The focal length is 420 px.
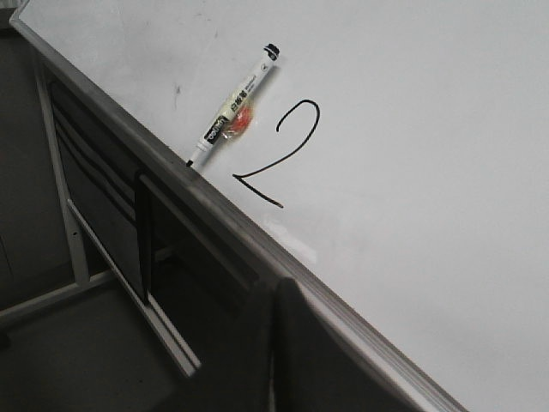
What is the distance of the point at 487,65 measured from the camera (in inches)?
11.69

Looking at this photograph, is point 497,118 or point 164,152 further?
point 164,152

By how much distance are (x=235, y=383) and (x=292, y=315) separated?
25 mm

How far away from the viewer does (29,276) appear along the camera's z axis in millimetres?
1227

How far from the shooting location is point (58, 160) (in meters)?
1.029

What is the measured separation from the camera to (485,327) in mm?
248

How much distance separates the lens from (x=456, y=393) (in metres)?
0.244

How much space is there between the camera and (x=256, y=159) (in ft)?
1.252

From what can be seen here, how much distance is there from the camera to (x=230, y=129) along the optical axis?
395mm

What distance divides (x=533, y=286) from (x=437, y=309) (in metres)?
0.055

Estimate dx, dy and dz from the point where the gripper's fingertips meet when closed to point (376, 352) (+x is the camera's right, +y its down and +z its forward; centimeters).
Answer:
(6.2, 6.7, 15.3)

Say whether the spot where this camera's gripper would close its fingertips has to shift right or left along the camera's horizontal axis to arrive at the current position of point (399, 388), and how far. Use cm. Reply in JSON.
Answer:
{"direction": "right", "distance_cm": 7.3}

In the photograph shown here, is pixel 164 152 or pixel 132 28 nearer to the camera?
pixel 164 152

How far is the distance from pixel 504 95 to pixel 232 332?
0.898 ft

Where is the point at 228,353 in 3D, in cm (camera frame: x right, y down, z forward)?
(-0.9, 2.9, 7.8)

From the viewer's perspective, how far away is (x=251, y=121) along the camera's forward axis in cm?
40.1

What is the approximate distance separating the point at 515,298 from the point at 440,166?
0.315 feet

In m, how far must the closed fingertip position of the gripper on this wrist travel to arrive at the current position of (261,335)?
0.034

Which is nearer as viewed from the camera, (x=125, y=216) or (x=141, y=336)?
(x=125, y=216)

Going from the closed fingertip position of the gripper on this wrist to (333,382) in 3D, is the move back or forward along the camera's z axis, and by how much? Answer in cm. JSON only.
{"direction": "back", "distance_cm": 5.0}

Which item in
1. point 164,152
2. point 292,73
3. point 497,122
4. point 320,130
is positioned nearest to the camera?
point 497,122

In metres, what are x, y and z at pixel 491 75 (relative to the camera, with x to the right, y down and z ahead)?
(0.147, -0.084, 0.293)

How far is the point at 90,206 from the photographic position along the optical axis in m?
0.899

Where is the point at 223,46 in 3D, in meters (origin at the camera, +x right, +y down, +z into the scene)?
(-0.059, -0.163, 0.457)

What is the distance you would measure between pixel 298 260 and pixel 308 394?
26.3 centimetres

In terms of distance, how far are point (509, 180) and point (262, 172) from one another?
193mm

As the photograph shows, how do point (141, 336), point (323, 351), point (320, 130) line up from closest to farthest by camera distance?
point (323, 351), point (320, 130), point (141, 336)
